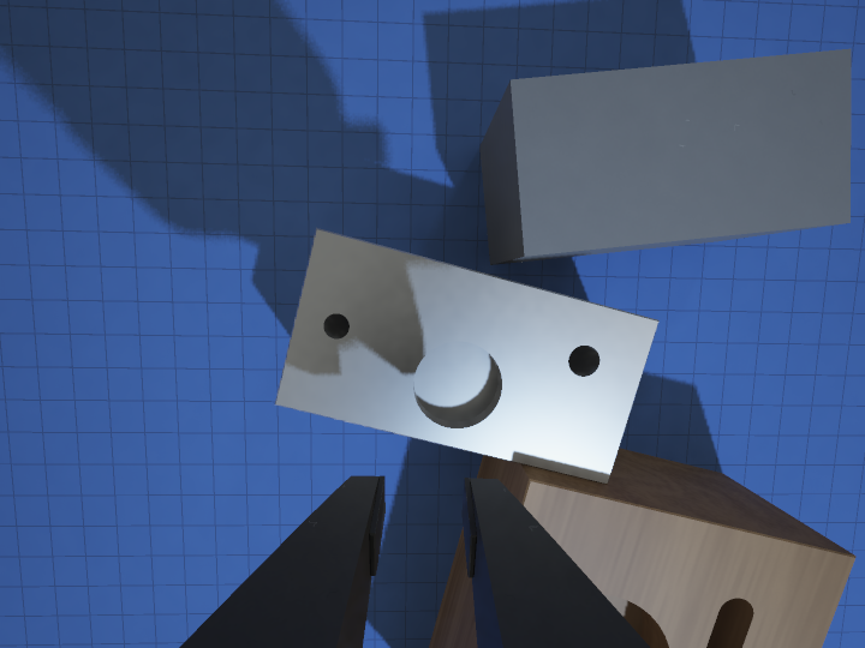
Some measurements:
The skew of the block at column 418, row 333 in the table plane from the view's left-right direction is 15°.
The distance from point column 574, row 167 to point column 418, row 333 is 7 centimeters.
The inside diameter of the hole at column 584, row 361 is 1 centimeter.
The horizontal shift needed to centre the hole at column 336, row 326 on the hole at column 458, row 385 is 4 centimeters.
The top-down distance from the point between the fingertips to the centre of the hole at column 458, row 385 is 2 centimeters.
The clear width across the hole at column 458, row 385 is 3 centimeters.
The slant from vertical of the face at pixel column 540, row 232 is 90°.
